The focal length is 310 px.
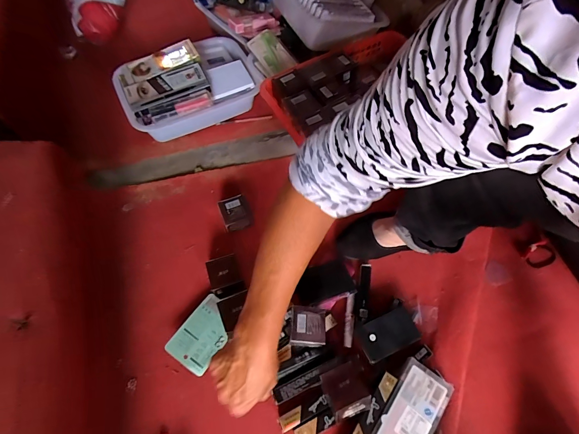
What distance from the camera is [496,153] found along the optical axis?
0.610ft

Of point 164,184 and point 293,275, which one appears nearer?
point 293,275

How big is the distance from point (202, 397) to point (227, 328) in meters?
0.11

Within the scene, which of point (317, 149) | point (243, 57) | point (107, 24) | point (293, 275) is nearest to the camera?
point (317, 149)

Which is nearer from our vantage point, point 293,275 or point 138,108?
point 293,275

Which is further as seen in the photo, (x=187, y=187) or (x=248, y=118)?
(x=248, y=118)

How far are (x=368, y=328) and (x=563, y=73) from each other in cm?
44.2

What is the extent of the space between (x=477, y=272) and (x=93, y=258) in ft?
2.27

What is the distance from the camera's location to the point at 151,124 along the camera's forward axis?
62.4 centimetres

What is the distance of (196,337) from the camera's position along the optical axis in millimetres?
496

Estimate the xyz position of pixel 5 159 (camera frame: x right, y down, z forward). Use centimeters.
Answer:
(-40.4, -8.2, 44.1)

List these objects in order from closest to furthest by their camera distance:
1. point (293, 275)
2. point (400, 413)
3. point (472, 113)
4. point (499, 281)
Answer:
point (472, 113)
point (293, 275)
point (400, 413)
point (499, 281)

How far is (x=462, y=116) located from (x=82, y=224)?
57.8 centimetres

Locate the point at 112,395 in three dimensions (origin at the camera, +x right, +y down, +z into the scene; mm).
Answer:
(-265, 268, 464)

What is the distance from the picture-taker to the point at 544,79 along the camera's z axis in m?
0.14

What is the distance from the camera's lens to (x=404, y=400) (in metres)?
0.45

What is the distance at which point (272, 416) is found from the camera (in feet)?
1.53

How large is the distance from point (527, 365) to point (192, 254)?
0.62 metres

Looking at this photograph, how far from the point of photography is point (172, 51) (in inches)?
26.00

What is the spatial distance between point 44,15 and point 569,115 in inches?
39.26

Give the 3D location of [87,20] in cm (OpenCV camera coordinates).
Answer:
(-48.8, -47.3, 74.7)

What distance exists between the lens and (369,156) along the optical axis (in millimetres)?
243

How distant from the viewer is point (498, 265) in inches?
23.11
